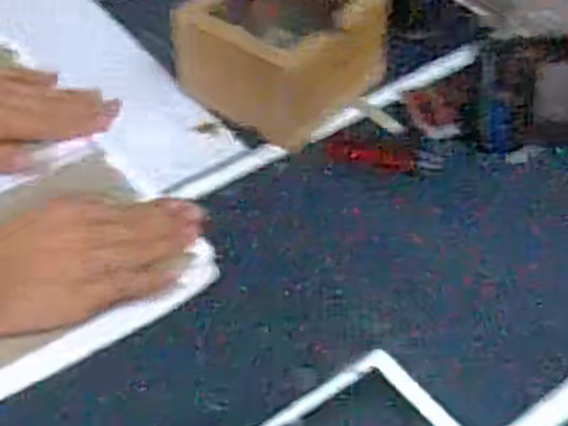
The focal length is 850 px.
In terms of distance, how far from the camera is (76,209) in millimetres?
601

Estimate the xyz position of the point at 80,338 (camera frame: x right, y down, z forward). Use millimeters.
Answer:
(-129, 79, 536)

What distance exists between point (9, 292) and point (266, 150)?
0.218 meters

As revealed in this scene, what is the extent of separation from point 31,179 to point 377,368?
28.7cm

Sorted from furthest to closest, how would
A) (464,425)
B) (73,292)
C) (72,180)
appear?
1. (72,180)
2. (73,292)
3. (464,425)

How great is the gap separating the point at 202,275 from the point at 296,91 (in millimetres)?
182

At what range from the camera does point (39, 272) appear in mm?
559

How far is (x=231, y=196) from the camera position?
2.030ft

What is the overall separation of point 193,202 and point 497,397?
0.815 feet

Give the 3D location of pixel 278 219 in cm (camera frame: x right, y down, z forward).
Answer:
(-0.4, 0.5, 61.4)

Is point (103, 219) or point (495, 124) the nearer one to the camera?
point (103, 219)

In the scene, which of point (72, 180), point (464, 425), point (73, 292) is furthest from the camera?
point (72, 180)

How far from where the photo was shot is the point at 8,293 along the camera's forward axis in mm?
546

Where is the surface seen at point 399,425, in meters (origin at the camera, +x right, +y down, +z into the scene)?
(0.067, 0.123, 0.490)

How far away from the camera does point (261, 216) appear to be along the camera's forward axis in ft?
2.009

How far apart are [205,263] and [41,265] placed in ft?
0.356

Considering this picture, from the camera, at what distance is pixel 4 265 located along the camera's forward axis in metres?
0.558

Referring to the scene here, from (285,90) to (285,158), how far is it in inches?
2.39

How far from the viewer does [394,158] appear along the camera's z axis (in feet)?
2.170

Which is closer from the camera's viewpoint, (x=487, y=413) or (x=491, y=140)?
(x=487, y=413)

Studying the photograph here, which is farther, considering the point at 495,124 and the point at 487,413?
the point at 495,124

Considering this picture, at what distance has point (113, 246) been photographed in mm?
580

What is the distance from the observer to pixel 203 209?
0.608m
